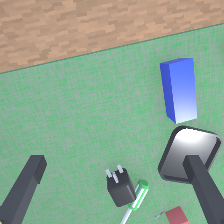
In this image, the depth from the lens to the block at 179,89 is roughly 227mm.
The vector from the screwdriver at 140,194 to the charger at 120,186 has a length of 60mm.
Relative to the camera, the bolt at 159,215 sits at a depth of 348mm.
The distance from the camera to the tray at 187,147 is 299mm.
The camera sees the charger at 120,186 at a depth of 264mm.
